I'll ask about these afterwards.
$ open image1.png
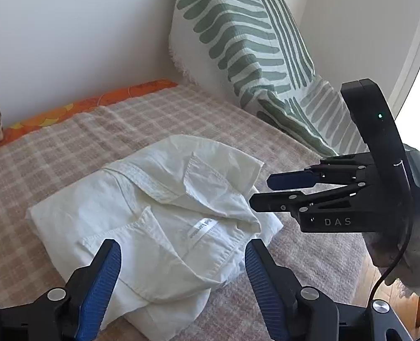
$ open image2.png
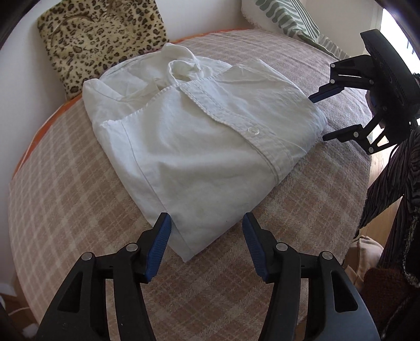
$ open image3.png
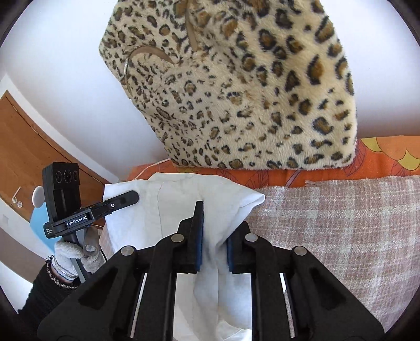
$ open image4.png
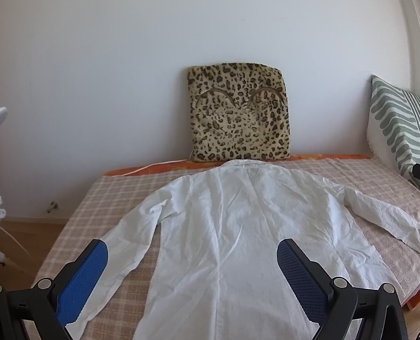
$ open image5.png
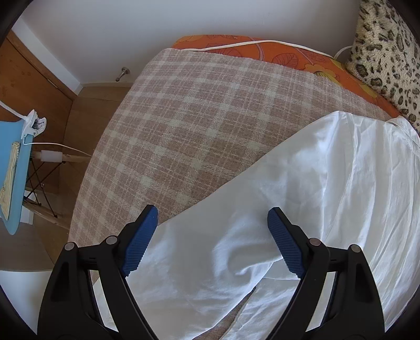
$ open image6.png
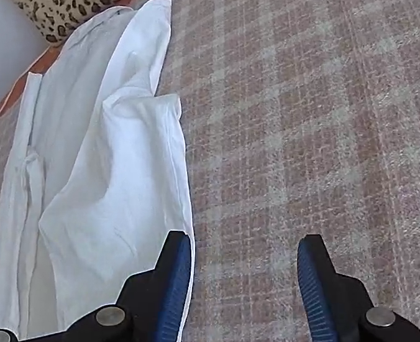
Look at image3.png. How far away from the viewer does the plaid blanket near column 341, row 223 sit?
That's 122 mm.
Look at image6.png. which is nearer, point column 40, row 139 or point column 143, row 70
I'd say point column 143, row 70.
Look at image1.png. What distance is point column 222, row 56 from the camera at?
Looks like 674 mm.
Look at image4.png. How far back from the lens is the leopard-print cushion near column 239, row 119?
Looks like 706 mm.
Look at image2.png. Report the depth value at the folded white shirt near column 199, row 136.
About 146 mm from the camera.
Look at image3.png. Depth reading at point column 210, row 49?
Looks like 157 mm.
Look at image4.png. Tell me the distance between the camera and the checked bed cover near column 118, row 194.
The camera is 560 mm from the checked bed cover near column 118, row 194.
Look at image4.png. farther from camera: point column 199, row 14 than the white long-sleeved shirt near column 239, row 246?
yes
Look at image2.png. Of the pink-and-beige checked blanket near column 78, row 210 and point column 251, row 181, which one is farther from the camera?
Farther: the pink-and-beige checked blanket near column 78, row 210
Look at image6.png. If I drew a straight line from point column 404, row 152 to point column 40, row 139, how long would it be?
It's about 445 mm.
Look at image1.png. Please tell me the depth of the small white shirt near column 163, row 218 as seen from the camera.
The small white shirt near column 163, row 218 sits about 291 mm away.
